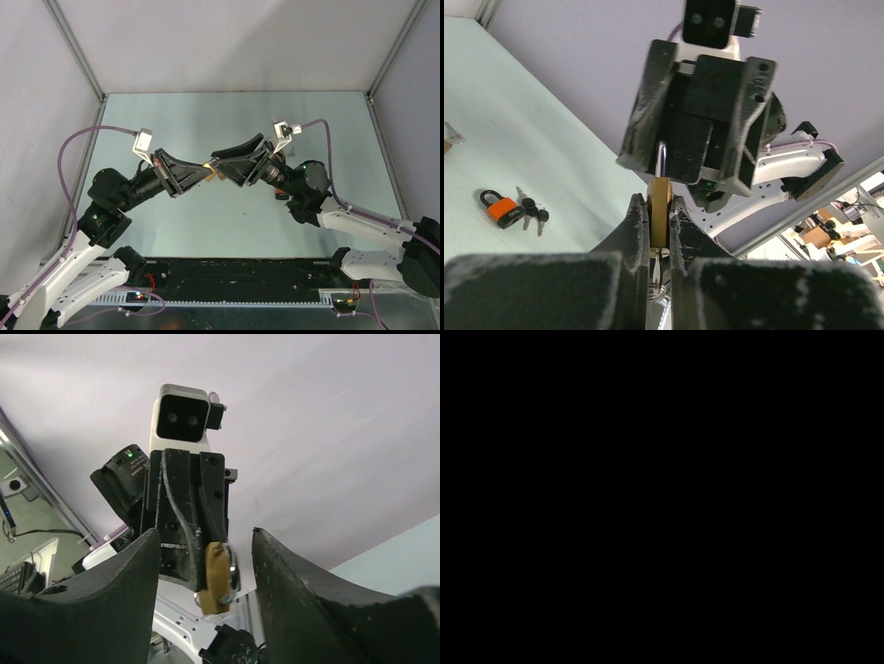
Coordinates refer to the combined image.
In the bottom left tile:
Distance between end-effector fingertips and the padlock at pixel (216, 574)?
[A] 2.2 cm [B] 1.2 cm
A
